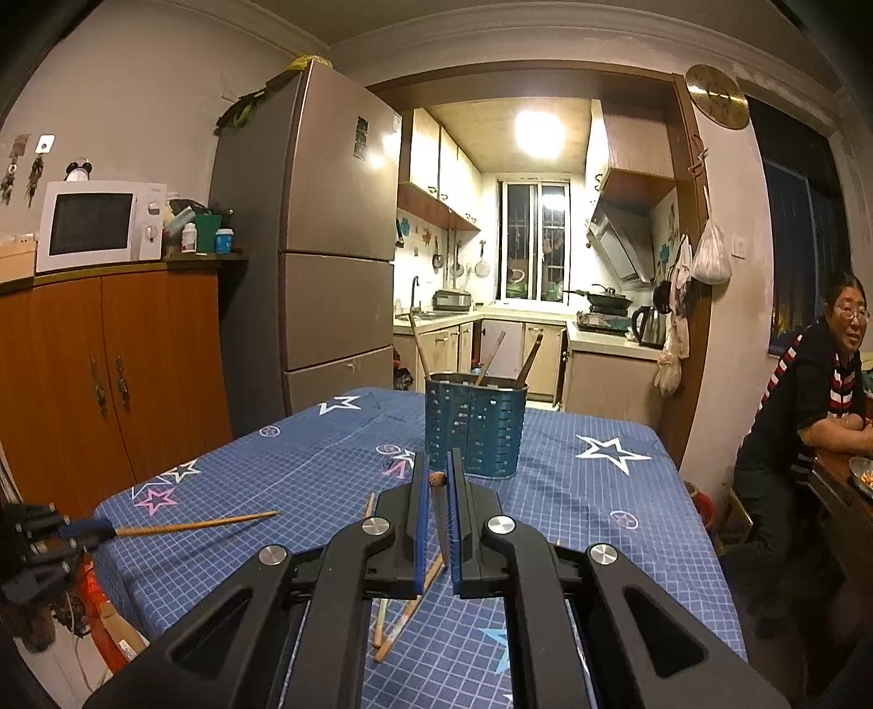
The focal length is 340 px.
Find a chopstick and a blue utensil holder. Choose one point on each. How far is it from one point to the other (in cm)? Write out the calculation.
Chopstick: at (435, 569), depth ~ 29.3 cm
Blue utensil holder: at (480, 422), depth ~ 46.7 cm
Difference in the image plane ~ 14.1 cm
Depth difference = 46.7 - 29.3 = 17.4 cm
Total distance = sqrt(difference in the image plane**2 + depth difference**2) = sqrt(14.1**2 + 17.4**2) = 22.4 cm
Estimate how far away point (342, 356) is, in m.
1.120
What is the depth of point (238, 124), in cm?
87.6
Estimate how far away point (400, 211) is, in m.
2.511
